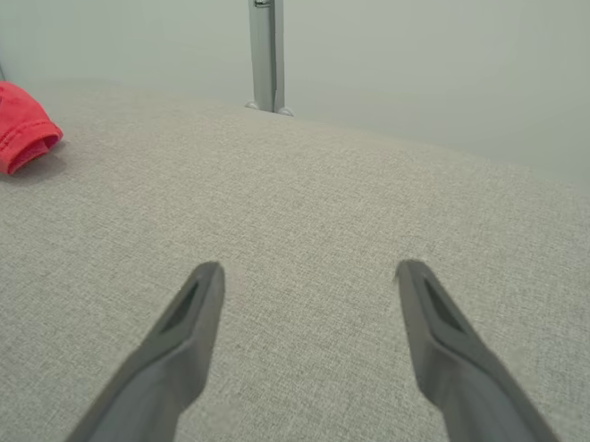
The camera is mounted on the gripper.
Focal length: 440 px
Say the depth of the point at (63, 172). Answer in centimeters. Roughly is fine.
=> ~36 cm
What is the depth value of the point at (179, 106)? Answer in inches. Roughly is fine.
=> ~20 in
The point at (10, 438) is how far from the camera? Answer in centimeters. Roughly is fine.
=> ~20 cm
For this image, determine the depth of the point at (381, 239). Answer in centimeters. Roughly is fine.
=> ~29 cm
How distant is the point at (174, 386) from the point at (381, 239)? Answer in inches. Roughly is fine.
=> ~9 in
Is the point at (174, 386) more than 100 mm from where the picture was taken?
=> No
